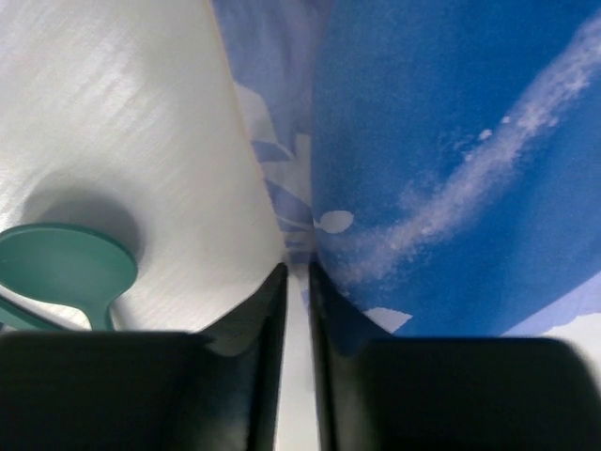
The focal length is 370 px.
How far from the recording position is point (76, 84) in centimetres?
9.6

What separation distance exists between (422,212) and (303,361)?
0.112 m

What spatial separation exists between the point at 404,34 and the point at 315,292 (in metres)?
0.072

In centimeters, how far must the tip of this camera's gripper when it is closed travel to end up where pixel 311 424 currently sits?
12.8

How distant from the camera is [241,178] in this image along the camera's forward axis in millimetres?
121

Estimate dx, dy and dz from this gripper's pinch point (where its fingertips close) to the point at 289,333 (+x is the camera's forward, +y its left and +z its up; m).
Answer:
(0.021, 0.003, -0.032)

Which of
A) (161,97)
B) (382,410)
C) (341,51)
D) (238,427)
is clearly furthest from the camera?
(161,97)

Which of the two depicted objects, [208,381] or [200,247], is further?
[200,247]

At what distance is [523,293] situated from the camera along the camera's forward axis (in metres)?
0.134

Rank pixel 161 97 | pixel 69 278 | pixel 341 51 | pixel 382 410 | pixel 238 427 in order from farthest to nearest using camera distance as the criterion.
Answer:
pixel 69 278 → pixel 161 97 → pixel 341 51 → pixel 238 427 → pixel 382 410

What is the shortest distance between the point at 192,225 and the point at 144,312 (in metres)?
0.047

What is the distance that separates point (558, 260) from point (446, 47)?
9.1 cm

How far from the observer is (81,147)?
0.344 feet

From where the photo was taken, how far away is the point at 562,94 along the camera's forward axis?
93 millimetres

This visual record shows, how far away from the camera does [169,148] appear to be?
11.0cm

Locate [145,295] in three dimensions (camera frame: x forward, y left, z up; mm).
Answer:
(140, 60, -27)

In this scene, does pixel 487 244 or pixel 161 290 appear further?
pixel 161 290

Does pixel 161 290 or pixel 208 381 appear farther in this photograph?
pixel 161 290

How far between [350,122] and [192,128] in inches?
1.89

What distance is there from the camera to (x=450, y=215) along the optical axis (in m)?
0.108

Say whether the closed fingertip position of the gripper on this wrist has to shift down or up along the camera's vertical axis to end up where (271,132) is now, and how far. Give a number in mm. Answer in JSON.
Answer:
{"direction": "up", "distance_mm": 46}

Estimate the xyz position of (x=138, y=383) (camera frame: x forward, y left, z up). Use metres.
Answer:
(0.031, 0.014, -0.013)

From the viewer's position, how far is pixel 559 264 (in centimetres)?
12.9

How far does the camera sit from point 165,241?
0.422ft

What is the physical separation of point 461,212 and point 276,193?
5.9cm

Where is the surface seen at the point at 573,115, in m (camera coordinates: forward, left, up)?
(0.098, -0.073, 0.030)

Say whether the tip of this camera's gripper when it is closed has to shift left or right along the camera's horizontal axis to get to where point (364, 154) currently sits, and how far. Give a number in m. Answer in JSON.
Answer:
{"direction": "right", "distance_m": 0.019}
